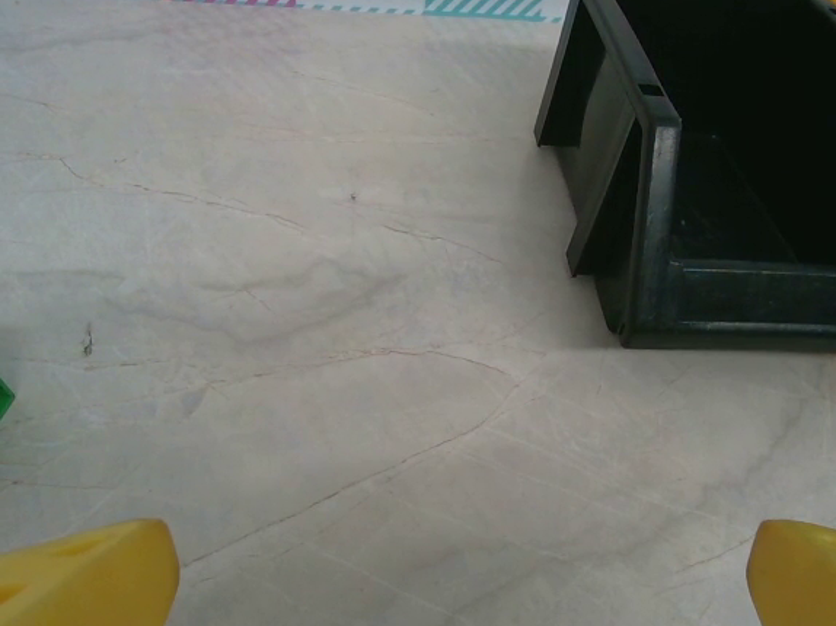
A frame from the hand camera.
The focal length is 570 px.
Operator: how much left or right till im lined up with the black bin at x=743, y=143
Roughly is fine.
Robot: The lateral offset of the black bin from the gripper fingertips is 6 in right.
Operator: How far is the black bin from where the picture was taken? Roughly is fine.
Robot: From the viewpoint of this photo, the black bin is 12 in away.
